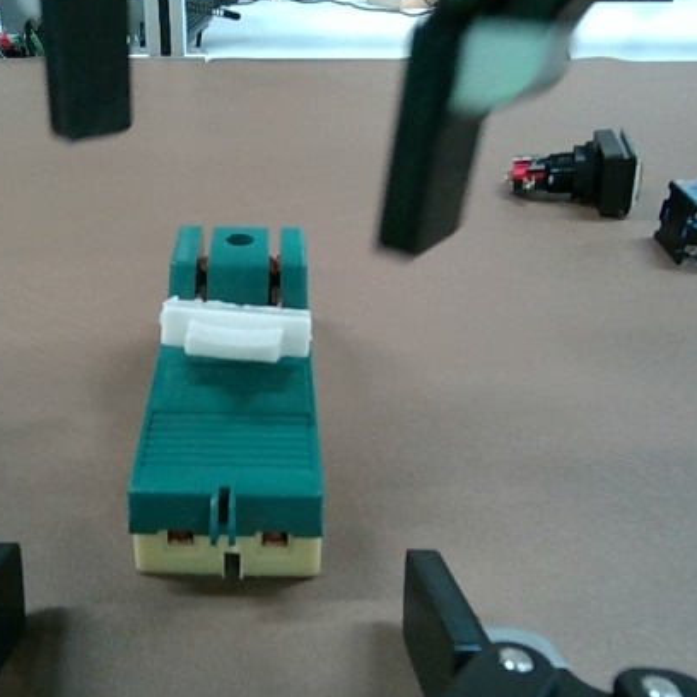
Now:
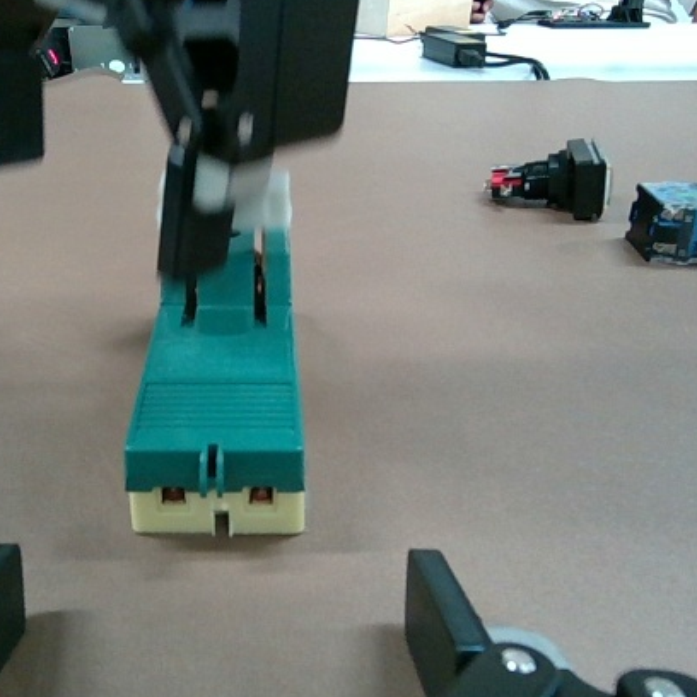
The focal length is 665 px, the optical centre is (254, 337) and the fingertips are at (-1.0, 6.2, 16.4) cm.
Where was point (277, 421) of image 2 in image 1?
[294, 459]
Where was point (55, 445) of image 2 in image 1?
[55, 465]
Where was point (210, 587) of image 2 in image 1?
[218, 636]
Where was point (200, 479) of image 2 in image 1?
[211, 524]
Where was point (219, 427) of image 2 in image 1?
[231, 466]
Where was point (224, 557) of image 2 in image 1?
[234, 602]
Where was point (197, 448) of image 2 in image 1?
[207, 490]
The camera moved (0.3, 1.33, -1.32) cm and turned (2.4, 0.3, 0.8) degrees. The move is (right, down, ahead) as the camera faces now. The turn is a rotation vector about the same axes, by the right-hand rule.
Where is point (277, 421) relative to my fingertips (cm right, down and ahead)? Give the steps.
Match in image 1: (294, 459)
Lens distortion: small
Corrected for the turn = (294, 459) rotated by (-2.4, -0.3, -0.8) degrees = (293, 487)
Disparity in y = 487 - 421 = 66 px
Pixels from centre = 487 - 337 = 150 px
Depth = (focal length × move down - pixels from centre × move ahead) / disparity = (665 × 1.33 - 150 × (-1.32)) / 66 = (884.45 - (-198)) / 66 = 1082.45 / 66 = 16.4 cm
Right of the camera = (x - centre x) × depth / focal length = (277 - 254) × 16.4 / 665 = 0.6 cm
Down from the camera = (y - centre y) × depth / focal length = (421 - 337) × 16.4 / 665 = 2.1 cm
Offset = (right, down, depth) - fingertips = (0.6, 2.1, 16.4) - (-1.0, 6.2, 16.4) = (1.6, -4.1, 0.0) cm
Between the fingers? no
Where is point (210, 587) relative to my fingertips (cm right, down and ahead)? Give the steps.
Match in image 1: (218, 636)
Lens distortion: small
Corrected for the turn = (218, 636) rotated by (-2.4, -0.3, -0.8) degrees = (218, 671)
Disparity in y = 671 - 587 = 84 px
Pixels from centre = 671 - 337 = 334 px
Depth = (focal length × move down - pixels from centre × move ahead) / disparity = (665 × 1.33 - 334 × (-1.32)) / 84 = (884.45 - (-440.88)) / 84 = 1325.33 / 84 = 15.8 cm
Right of the camera = (x - centre x) × depth / focal length = (210 - 254) × 15.8 / 665 = -1.0 cm
Down from the camera = (y - centre y) × depth / focal length = (587 - 337) × 15.8 / 665 = 5.9 cm
Offset = (right, down, depth) - fingertips = (-1.0, 5.9, 15.8) - (-1.0, 6.2, 16.4) = (0.0, -0.3, -0.6) cm
Between the fingers? yes
